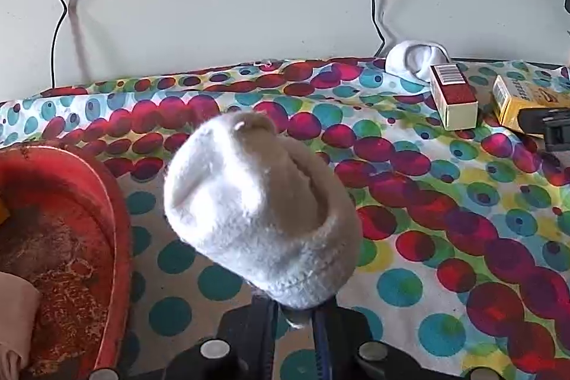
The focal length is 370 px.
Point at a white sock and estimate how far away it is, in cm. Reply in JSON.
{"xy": [247, 193], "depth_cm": 8.1}
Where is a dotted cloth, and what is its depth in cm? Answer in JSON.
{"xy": [504, 255], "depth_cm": 19.0}
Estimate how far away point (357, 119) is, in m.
0.294
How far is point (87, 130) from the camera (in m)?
0.332
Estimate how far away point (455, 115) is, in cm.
27.6
